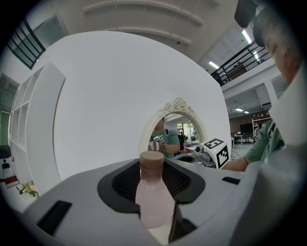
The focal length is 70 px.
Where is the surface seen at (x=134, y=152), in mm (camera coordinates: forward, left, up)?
(387, 103, -162)

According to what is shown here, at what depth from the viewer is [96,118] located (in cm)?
36.7

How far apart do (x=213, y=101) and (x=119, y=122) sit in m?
0.882

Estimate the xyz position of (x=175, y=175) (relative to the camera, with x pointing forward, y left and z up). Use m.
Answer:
(0.073, -0.027, -0.062)

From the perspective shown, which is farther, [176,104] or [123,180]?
[176,104]

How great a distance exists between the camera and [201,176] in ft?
0.166

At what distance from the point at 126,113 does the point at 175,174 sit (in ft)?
1.310

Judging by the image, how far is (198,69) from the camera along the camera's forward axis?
2.107ft

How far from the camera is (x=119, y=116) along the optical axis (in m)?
0.397

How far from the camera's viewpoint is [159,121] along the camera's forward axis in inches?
16.71

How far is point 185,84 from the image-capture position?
0.533 m

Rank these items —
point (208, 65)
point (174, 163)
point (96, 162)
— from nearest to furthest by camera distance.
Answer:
point (174, 163)
point (96, 162)
point (208, 65)

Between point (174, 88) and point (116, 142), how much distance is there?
52.9 cm

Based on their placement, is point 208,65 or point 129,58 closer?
point 129,58

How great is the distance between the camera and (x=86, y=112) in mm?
355

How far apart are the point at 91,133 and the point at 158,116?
41.4 cm

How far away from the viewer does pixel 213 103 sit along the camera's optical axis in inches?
23.87

